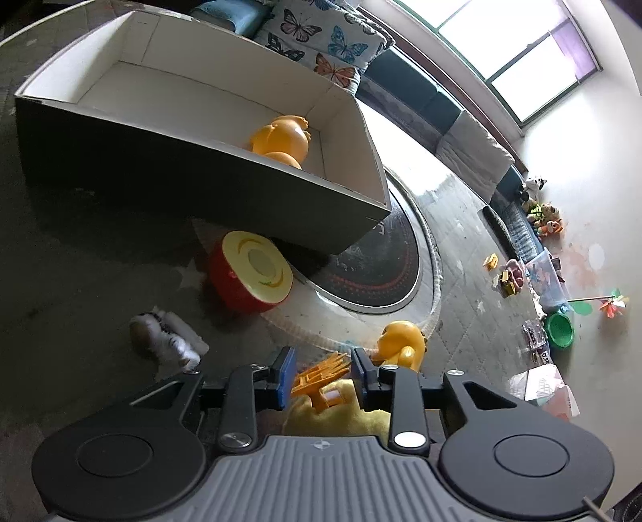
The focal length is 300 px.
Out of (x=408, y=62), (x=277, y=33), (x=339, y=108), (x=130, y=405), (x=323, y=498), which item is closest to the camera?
(x=323, y=498)

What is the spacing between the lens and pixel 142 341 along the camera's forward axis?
0.413 feet

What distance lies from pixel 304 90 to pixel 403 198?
0.20m

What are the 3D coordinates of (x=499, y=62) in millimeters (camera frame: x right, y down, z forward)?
(1636, -2041, 1818)

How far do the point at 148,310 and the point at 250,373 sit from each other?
96mm

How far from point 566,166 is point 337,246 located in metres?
2.80

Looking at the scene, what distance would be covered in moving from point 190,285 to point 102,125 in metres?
0.11

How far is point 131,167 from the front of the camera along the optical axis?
139 mm

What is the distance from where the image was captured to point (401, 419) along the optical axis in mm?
71

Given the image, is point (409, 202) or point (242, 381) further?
point (409, 202)

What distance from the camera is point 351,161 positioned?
0.27 meters

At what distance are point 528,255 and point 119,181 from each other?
233.2 cm

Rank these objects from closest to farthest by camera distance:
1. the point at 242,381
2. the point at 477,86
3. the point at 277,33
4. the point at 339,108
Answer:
the point at 242,381 < the point at 339,108 < the point at 277,33 < the point at 477,86

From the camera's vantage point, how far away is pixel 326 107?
0.30 metres

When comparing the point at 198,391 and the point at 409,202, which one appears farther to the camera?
the point at 409,202

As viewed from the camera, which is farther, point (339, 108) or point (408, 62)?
point (408, 62)

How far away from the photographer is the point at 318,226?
0.721ft

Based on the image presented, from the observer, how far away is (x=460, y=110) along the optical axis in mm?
1606

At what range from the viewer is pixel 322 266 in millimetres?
251

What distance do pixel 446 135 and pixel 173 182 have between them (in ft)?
6.77

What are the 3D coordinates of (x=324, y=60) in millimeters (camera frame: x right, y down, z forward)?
(8, -1106, 1183)

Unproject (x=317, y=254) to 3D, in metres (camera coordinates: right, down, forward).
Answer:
(-0.005, -0.024, 0.254)

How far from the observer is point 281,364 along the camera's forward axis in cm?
11.4
